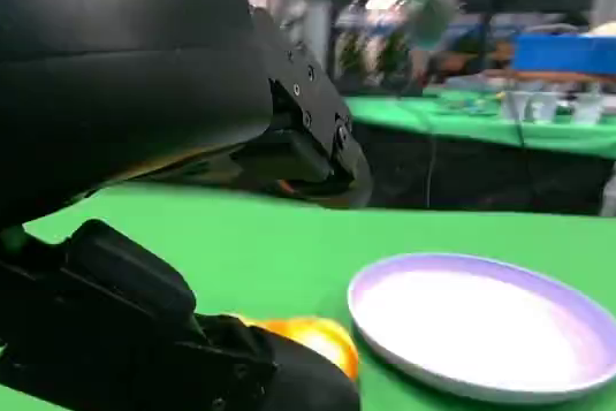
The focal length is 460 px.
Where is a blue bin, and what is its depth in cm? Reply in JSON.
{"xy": [540, 52], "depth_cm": 98.4}
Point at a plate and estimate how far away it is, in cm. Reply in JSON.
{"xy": [484, 328], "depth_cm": 35.9}
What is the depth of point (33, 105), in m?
0.059
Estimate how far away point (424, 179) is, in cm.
100.1
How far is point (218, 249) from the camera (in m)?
0.487
